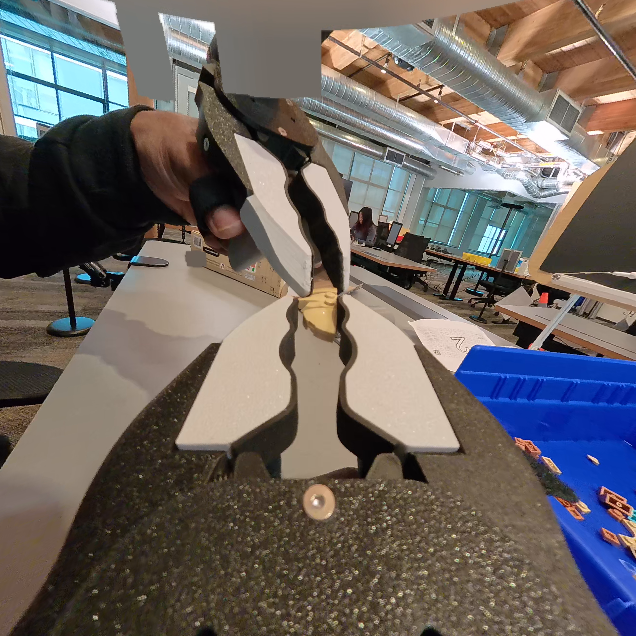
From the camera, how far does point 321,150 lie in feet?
0.637

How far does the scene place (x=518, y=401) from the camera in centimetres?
26.0

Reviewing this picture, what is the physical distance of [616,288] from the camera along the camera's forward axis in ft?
1.367

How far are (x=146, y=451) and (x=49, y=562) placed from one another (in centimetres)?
14.3

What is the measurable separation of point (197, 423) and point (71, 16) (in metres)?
6.280

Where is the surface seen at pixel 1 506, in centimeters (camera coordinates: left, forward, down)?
(17.1, 14.4, 10.2)

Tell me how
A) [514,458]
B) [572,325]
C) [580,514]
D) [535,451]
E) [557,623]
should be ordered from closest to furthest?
[557,623]
[514,458]
[580,514]
[535,451]
[572,325]

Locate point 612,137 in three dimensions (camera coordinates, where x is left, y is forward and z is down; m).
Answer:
(-4.896, 4.429, -2.994)

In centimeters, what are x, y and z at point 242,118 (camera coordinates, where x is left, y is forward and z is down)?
(4.2, 14.8, -11.1)

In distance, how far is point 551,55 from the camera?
3419mm

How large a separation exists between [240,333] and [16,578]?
0.520ft

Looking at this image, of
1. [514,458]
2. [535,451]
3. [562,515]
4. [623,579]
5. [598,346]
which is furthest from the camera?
[598,346]

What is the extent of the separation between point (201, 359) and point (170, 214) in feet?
0.628

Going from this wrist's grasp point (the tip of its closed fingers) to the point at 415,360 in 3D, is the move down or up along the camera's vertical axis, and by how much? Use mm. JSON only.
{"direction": "down", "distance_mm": 24}

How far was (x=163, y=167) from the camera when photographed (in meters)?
0.183

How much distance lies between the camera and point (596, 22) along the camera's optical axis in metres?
2.181

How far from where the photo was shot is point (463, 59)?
2.646 m

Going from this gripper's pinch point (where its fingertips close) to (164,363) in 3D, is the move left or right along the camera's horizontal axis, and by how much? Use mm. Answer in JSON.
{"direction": "left", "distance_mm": 162}

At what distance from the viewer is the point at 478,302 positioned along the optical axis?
4.799 meters

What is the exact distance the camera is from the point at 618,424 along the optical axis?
1.010 feet

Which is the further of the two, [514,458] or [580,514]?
[580,514]

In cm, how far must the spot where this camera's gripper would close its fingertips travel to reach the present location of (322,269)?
7.0

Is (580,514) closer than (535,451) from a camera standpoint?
Yes

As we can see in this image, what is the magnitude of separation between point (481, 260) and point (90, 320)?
5141 millimetres

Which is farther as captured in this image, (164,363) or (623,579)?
(164,363)

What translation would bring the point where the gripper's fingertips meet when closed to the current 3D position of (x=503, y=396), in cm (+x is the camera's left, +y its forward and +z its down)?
(-17.9, 11.3, 8.5)

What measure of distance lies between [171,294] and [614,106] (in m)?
6.629
